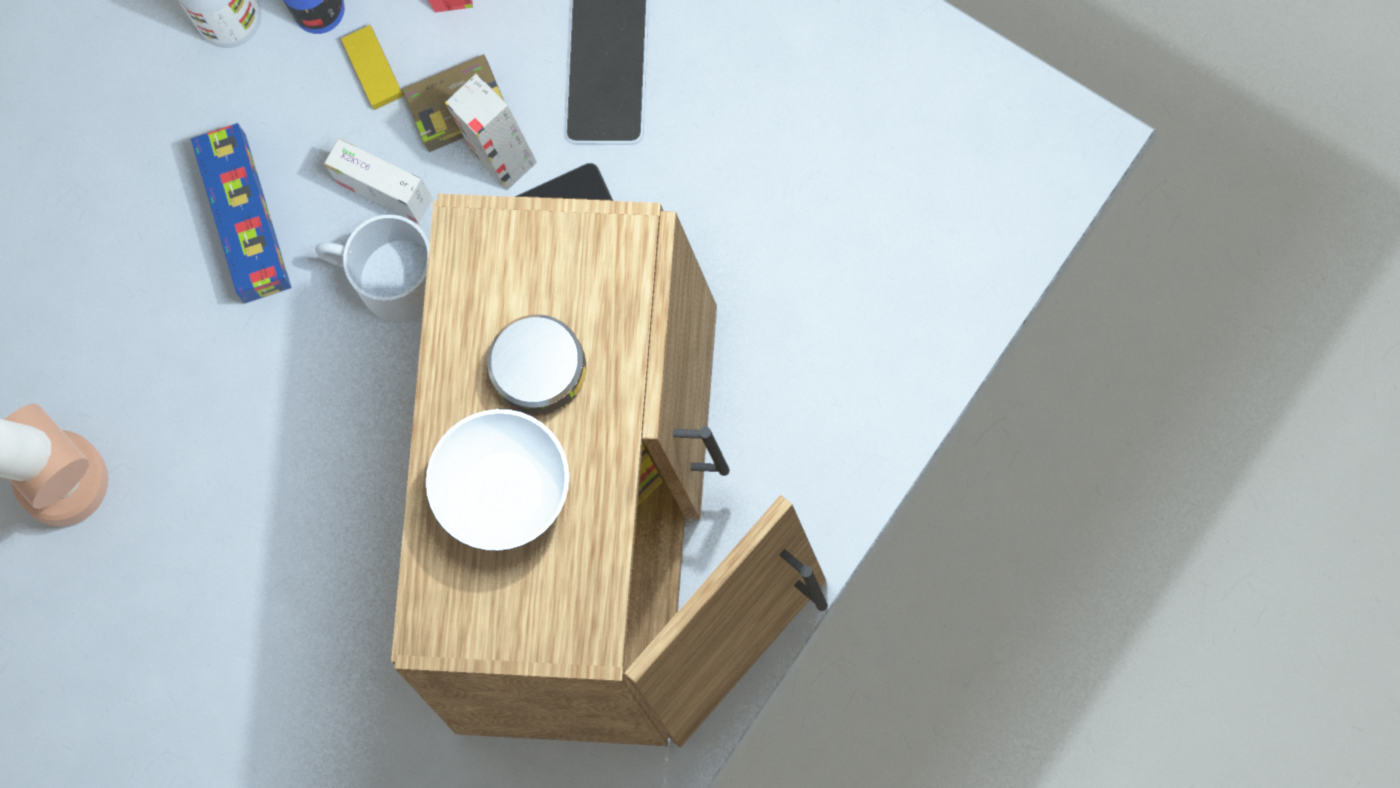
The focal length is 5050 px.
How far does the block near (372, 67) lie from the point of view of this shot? 4.92 m
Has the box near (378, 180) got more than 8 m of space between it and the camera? No
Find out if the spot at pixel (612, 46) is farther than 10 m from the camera No
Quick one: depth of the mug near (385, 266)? 4.89 m
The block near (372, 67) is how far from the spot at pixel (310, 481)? 0.41 m
